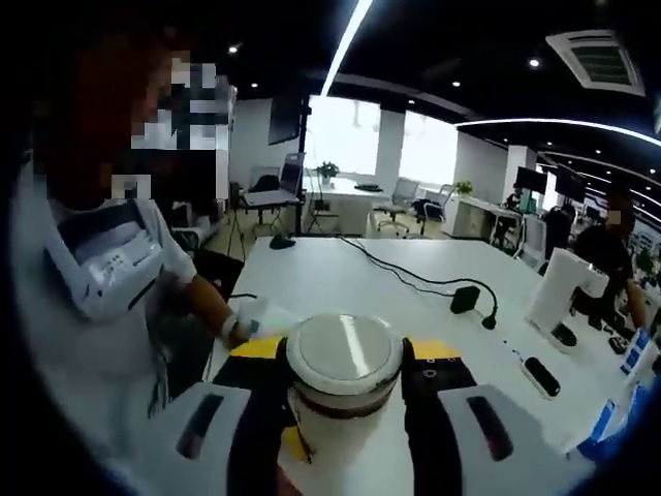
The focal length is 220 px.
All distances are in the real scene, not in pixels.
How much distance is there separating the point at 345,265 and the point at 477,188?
593.0 cm

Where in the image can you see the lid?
(344, 350)

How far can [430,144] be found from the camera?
491.1 cm

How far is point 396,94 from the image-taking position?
414.6 cm

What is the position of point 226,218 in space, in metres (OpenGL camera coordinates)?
(-2.075, 0.418, -3.548)

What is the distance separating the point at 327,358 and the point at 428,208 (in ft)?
10.06

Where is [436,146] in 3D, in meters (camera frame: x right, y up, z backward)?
(2.487, 2.498, -4.932)

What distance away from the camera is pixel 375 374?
0.258ft

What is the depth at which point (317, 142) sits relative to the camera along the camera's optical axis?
177.75 inches

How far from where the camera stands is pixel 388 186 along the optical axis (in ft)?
16.81

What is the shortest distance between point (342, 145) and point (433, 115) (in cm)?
261.3

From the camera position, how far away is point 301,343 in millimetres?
93

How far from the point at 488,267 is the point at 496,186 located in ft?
19.73

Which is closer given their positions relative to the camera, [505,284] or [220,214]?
[505,284]

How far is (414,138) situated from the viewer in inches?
190.39

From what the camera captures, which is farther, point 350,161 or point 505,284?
point 350,161

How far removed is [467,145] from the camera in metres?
4.73

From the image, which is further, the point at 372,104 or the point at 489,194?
the point at 489,194
